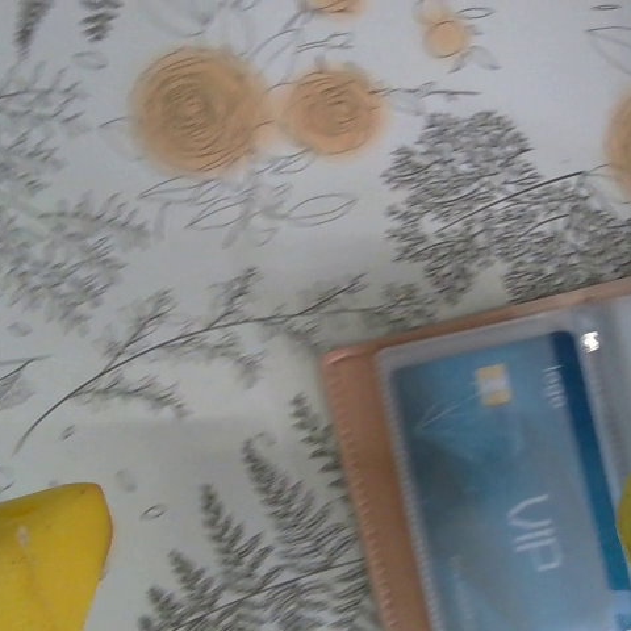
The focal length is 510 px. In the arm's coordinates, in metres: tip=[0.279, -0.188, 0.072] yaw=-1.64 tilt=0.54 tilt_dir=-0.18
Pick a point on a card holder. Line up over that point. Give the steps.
Card holder: at (355, 498)
Spot straight below the gripper: (350, 451)
Gap right in the image ~ 0.001 m
Gap up in the image ~ -0.014 m
Image right, in the arm's axes = (cos(yaw), sin(yaw)) = (cos(-1.64), sin(-1.64)) = (-0.069, -0.998)
Image up, in the arm's axes = (-sin(yaw), cos(yaw)) = (0.998, -0.069)
Move = gap right * image right + gap up * image up = 0.001 * (-0.069, -0.998) + (-0.014) * (0.998, -0.069) = (-0.014, 0.000) m
Goal = tip + move = (0.279, -0.188) + (-0.014, 0.000) = (0.265, -0.188) m
Distance to move = sqrt((-0.014)**2 + 0.000**2) = 0.014 m
Already lined up (within 0.02 m)? 0.014 < 0.02, so yes
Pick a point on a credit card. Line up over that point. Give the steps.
Credit card: at (506, 488)
Spot straight below the gripper: (350, 451)
Gap right in the image ~ 0.043 m
Gap up in the image ~ -0.010 m
Image right, in the arm's axes = (cos(yaw), sin(yaw)) = (cos(-1.64), sin(-1.64)) = (-0.069, -0.998)
Image up, in the arm's axes = (-sin(yaw), cos(yaw)) = (0.998, -0.069)
Move = gap right * image right + gap up * image up = 0.043 * (-0.069, -0.998) + (-0.010) * (0.998, -0.069) = (-0.013, -0.042) m
Goal = tip + move = (0.279, -0.188) + (-0.013, -0.042) = (0.266, -0.230) m
Distance to move = sqrt((-0.013)**2 + (-0.042)**2) = 0.044 m
Already lined up (within 0.02 m)? 0.044 >= 0.02, so no
